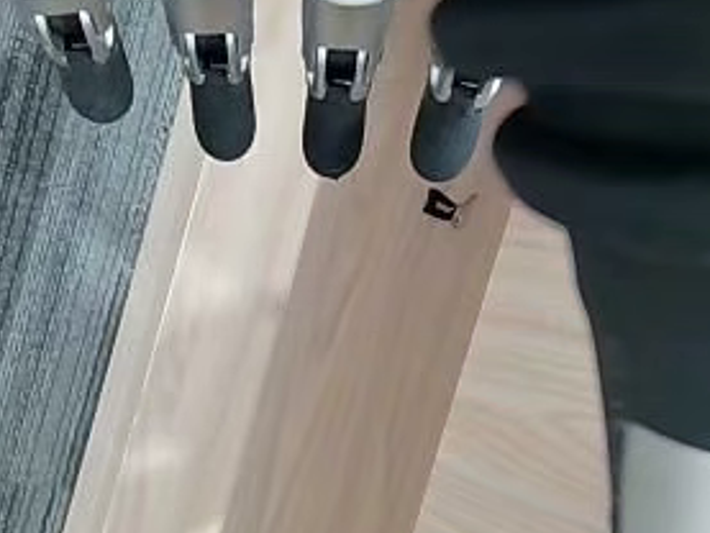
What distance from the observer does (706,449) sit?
2.94 inches

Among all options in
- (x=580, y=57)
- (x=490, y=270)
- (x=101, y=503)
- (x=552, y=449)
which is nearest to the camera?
(x=580, y=57)

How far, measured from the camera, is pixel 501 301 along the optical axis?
775 millimetres

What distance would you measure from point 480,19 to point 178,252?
0.534 meters

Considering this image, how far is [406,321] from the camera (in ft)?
2.388

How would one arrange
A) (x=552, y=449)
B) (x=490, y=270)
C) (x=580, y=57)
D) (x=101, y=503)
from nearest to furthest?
(x=580, y=57), (x=101, y=503), (x=552, y=449), (x=490, y=270)

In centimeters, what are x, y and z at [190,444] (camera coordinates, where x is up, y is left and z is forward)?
(-13.8, 12.8, 60.0)

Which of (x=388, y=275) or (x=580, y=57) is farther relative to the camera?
(x=388, y=275)

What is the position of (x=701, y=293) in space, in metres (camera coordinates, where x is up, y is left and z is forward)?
(-0.002, -0.027, 0.067)

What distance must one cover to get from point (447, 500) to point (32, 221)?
45.4 centimetres

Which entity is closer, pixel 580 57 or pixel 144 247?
pixel 580 57

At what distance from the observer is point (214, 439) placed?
0.614 meters

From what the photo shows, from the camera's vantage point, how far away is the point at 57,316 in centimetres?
58.2

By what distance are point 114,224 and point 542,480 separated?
0.421 metres

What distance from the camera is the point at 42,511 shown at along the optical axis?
0.589 metres

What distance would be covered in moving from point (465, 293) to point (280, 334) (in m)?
0.212

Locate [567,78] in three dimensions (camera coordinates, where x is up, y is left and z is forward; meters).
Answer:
(0.014, -0.016, 0.066)

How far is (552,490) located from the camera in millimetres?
689

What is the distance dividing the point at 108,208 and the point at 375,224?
0.223 meters

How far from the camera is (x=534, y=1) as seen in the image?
0.064 m

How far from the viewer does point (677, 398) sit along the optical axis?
0.243ft

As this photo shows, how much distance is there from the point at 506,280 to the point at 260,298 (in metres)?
0.262

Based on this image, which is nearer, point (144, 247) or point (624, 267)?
point (624, 267)
